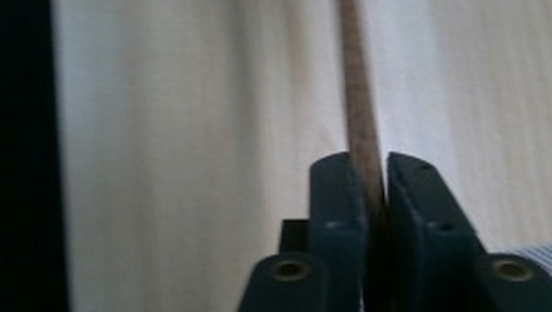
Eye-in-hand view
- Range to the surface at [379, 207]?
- 9.6 cm.
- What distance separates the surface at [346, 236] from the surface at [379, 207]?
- 2.1 cm.
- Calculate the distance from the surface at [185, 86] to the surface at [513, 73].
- 14.1 cm.
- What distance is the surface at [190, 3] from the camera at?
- 20.2 cm.
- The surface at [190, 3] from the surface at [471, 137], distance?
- 13.0 cm.
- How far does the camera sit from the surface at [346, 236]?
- 7.7 cm.
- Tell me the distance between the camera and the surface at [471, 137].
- 19.6 cm.
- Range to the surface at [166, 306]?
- 18.0 cm.
